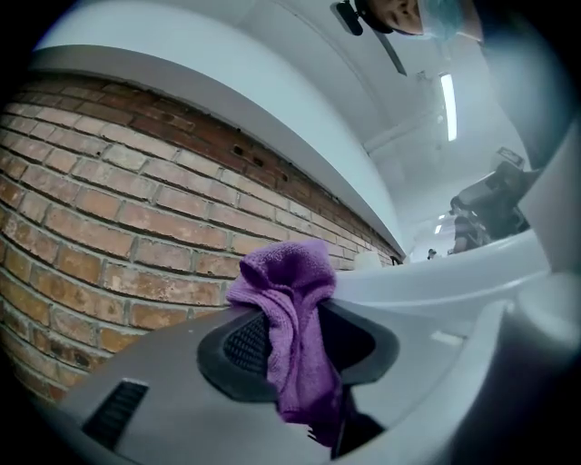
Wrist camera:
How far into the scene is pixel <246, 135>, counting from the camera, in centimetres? Approximately 41.1 cm.
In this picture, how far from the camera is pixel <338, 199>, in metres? It's roughly 0.751 m from the lens.
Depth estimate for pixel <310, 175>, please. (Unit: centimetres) The camera is 56.9 cm from pixel <310, 175>.
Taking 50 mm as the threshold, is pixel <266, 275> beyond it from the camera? yes
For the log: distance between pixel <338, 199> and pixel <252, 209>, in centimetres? About 54.5 cm apart.
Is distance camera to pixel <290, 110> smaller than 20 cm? no
